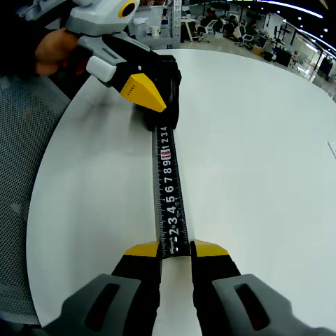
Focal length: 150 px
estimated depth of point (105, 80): 127 mm
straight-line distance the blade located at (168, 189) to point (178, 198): 13 mm
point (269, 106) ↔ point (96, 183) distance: 321 mm
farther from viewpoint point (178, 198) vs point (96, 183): Point (96, 183)
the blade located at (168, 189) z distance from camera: 139 mm
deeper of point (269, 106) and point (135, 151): Point (269, 106)
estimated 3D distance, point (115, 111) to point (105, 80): 94 mm
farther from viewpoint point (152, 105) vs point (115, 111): Point (115, 111)
